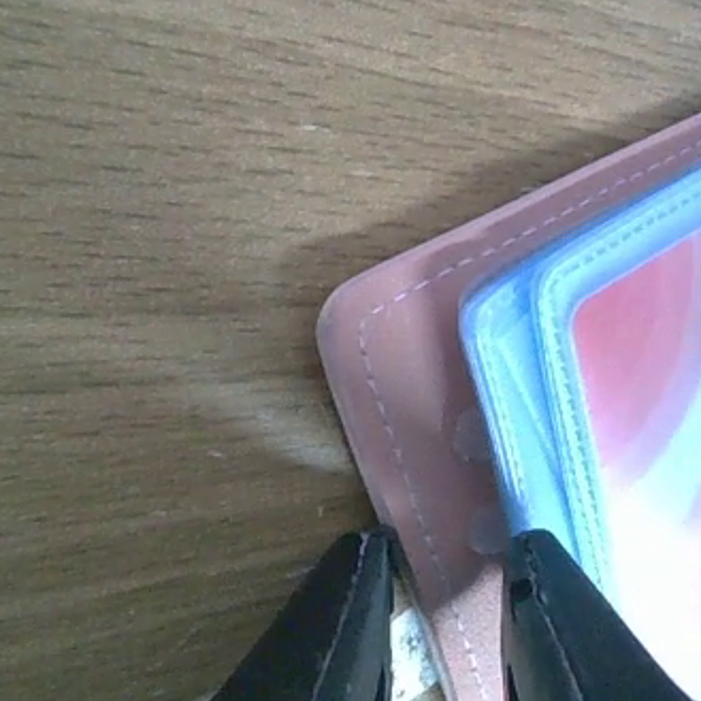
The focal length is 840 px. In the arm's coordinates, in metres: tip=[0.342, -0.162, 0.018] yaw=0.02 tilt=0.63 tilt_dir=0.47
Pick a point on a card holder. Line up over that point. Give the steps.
Card holder: at (403, 382)
Where the gripper would land: (429, 572)
Gap right in the image ≈ -0.003 m
Gap up in the image ≈ 0.024 m
Image right, in the arm's axes = (cos(yaw), sin(yaw)) = (cos(0.02), sin(0.02)) = (1.000, 0.020)
Image up, in the arm's axes = (-sin(yaw), cos(yaw)) = (-0.020, 1.000)
Move = gap right × image right + gap up × image up = -0.003 × (1.000, 0.020) + 0.024 × (-0.020, 1.000) = (-0.003, 0.024) m
New position = tip + move = (0.342, -0.162) + (-0.003, 0.024) = (0.339, -0.138) m
Length of the move = √((-0.003)² + 0.024²) = 0.024 m
Lined up before the move (within 0.02 m)? 0.024 ≥ 0.02, so no
